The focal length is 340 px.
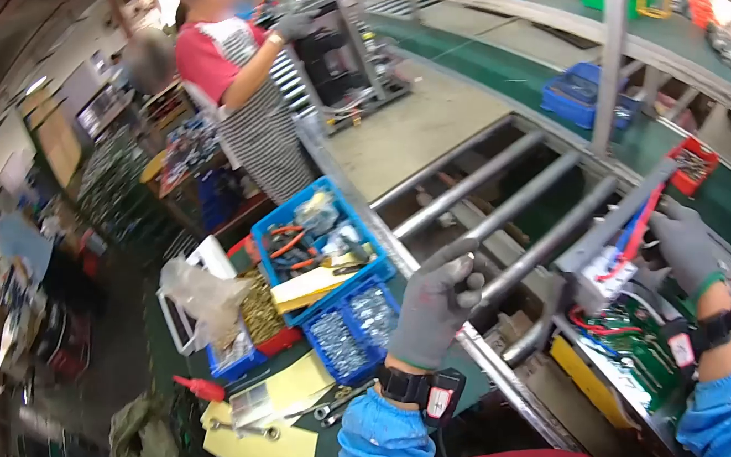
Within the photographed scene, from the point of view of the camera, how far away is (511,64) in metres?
1.252

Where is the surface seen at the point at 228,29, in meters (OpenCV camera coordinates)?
(-0.535, -0.703, 1.020)

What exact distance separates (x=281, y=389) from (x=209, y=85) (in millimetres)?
878

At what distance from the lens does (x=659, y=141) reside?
84.4 cm

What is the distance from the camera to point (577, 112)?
35.42 inches

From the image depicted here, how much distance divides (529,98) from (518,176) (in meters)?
0.821

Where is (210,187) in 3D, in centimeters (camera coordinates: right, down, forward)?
(-98.6, -24.0, 196.8)

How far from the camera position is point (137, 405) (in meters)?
0.972

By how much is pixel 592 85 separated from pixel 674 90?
179.7 centimetres

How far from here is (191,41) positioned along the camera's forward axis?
0.843 metres

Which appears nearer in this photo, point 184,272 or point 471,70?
point 184,272

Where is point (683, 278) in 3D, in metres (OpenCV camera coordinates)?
(0.346, 0.063, 0.250)

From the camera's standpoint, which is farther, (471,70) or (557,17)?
(471,70)

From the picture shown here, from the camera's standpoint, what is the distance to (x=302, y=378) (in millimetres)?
723

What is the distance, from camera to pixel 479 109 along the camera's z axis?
3.691 ft

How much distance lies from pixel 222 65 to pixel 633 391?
1.199 meters

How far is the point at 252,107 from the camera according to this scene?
1146mm

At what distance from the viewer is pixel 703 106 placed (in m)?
1.118

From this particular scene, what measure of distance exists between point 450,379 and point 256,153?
1142 millimetres

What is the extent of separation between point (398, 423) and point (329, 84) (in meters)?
1.203
